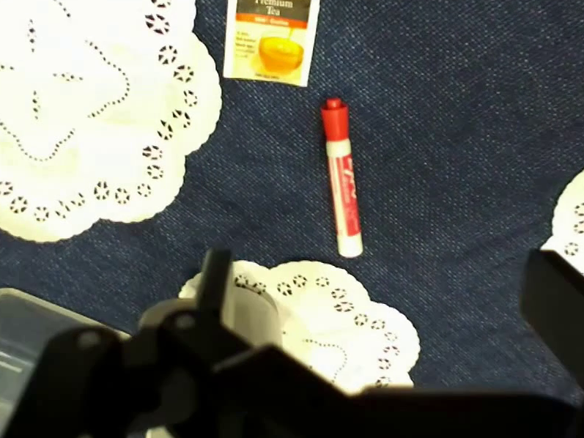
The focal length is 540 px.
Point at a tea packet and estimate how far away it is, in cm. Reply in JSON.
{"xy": [271, 30], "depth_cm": 34.6}
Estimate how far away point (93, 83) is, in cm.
35.9
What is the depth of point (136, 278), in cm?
43.3
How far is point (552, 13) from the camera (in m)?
0.345
